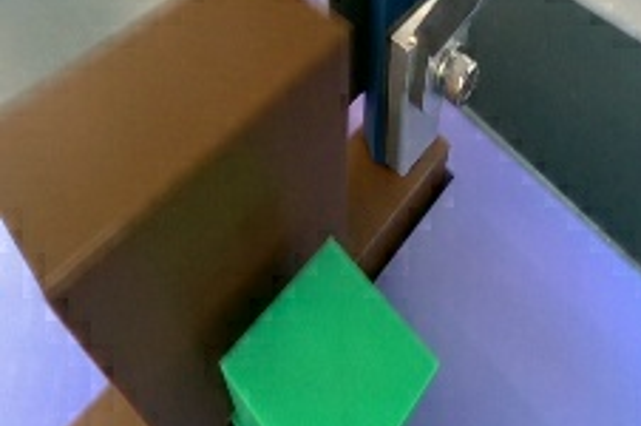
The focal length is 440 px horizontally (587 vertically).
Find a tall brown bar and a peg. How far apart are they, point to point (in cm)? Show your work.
Tall brown bar: pixel (171, 186), depth ≈ 6.2 cm
Peg: pixel (384, 15), depth ≈ 12.9 cm
Difference in the image plane ≈ 5.2 cm
Depth difference = 12.9 - 6.2 = 6.7 cm
Straight-line distance = √(difference in the image plane² + depth difference²) = √(5.2² + 6.7²) = 8.5 cm
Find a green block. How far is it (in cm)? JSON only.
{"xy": [330, 396], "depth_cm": 8.1}
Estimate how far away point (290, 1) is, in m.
0.083
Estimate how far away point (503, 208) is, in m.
0.173
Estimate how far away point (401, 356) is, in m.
0.086
